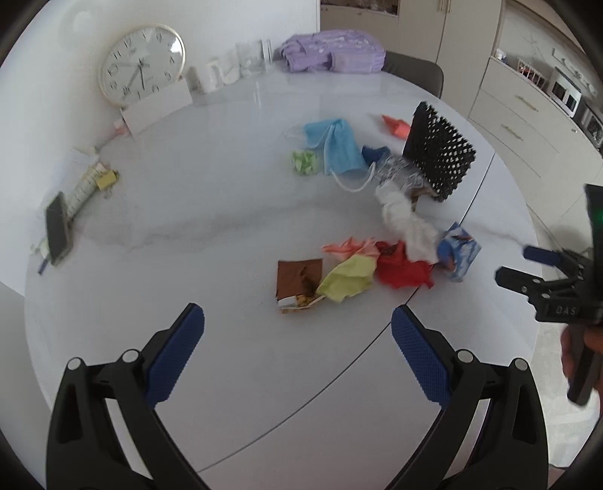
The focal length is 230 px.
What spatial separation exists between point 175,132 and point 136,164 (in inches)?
4.53

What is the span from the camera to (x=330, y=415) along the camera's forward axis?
0.19 m

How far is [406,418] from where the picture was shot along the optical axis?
0.18 m

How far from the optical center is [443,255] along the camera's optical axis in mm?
222

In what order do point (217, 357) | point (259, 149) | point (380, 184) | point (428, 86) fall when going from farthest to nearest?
point (428, 86) > point (259, 149) > point (380, 184) > point (217, 357)

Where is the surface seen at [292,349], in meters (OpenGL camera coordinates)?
(-0.005, -0.106, -0.223)

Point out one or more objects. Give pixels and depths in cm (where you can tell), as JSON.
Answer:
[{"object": "white round table", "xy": [211, 211], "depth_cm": 31.1}, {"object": "purple bag", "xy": [335, 51], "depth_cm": 50.8}, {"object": "black mesh basket", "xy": [439, 151]}, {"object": "orange wrapper", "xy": [396, 126], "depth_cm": 37.4}, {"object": "wall clock", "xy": [141, 64]}, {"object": "foil bag", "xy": [396, 173], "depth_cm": 27.5}]

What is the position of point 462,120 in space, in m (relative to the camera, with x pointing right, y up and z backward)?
(0.465, 0.352, -0.456)

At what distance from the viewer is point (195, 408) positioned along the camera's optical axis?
18.9cm

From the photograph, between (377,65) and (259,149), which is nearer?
(259,149)

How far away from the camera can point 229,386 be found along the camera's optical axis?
8.02 inches

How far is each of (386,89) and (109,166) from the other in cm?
76.3

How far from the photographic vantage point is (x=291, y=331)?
232 millimetres

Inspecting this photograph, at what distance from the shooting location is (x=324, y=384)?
0.20 metres

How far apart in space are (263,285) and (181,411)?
18.1 centimetres

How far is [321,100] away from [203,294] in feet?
1.58

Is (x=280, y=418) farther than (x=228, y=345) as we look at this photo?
No

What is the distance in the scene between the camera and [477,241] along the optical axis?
0.27 meters
